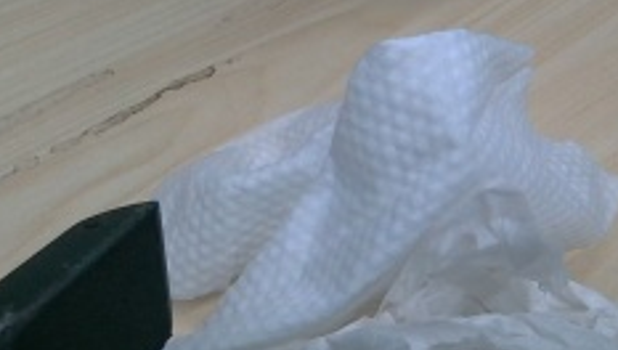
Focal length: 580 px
Of the tissue at (407, 253) and the faint dark scratch at (115, 117), the camera is farther from the faint dark scratch.
From where the picture was taken, the point at (494, 75) is about 127 mm away.
The Euclidean distance from the tissue at (407, 253) to the faint dark scratch at (115, 117) measures 130 mm.
Measured from the camera, the point at (152, 300) is 89 mm away.
The distance from the camera to the point at (200, 120) comes out to 201 mm.
